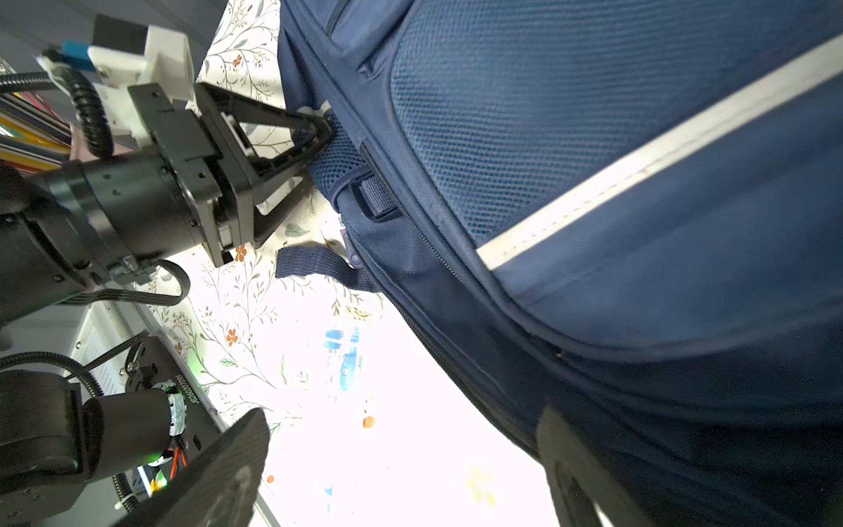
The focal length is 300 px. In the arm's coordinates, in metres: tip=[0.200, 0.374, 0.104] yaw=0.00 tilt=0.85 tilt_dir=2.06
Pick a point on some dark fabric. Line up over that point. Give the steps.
Dark fabric: at (639, 229)
Where the gripper would land: (477, 386)
Offset right in the image ≈ 0.073 m
Offset up in the image ≈ 0.055 m
Image right, in the arm's axes = (cos(yaw), sin(yaw)) = (cos(0.00), sin(0.00)) = (1.000, 0.000)
Image up, in the arm's axes = (-sin(yaw), cos(yaw)) = (0.000, 1.000)
Move = offset right × image right + offset up × image up = 0.073 × (1.000, 0.000) + 0.055 × (0.000, 1.000) = (0.073, 0.055) m
New position = tip + move = (0.200, 0.374) + (0.073, 0.055) = (0.273, 0.429) m
Length of the move = √(0.073² + 0.055²) = 0.091 m
Lined up already (within 0.02 m)? 0.091 ≥ 0.02, so no
